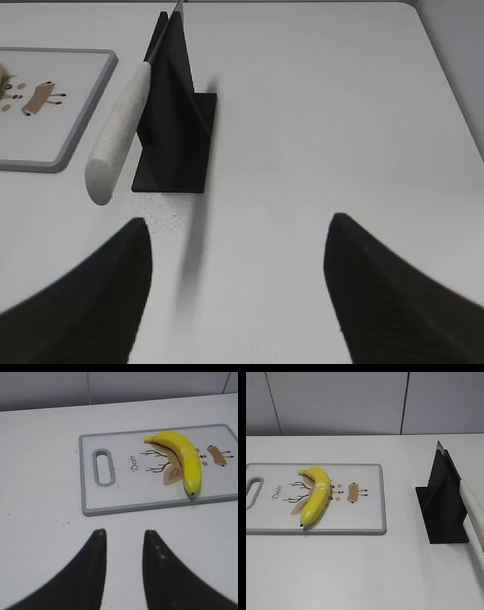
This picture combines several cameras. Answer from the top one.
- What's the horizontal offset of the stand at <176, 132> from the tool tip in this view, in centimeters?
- Best guess: 6.2 cm to the left.
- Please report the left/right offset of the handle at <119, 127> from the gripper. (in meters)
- Around 0.079 m to the left.
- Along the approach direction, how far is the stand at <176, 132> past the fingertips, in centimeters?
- Close to 27.3 cm.
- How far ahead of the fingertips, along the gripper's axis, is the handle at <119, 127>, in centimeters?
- 14.3 cm ahead.
